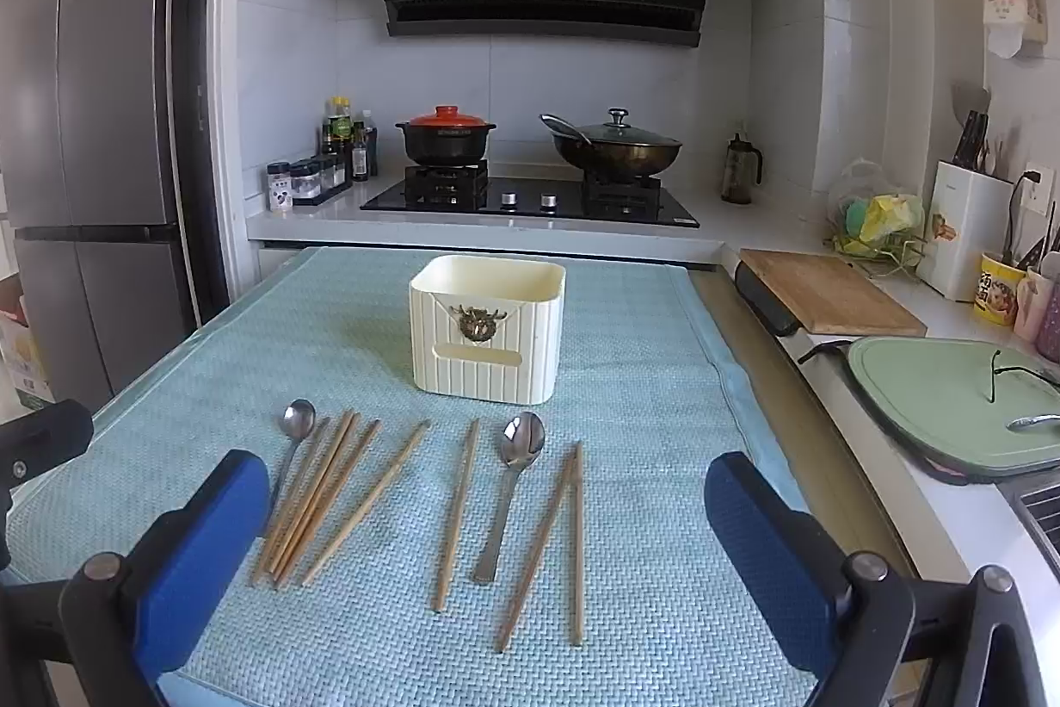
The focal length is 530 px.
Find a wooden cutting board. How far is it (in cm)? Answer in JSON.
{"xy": [825, 293], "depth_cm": 66.8}
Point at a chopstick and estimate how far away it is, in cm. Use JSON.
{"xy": [471, 437], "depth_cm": 50.9}
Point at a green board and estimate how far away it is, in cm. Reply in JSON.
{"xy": [930, 386], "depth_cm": 43.0}
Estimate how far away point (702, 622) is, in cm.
30.4
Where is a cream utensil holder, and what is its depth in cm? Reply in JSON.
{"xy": [485, 316], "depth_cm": 53.8}
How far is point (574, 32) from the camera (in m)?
1.301
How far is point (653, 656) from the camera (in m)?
0.281
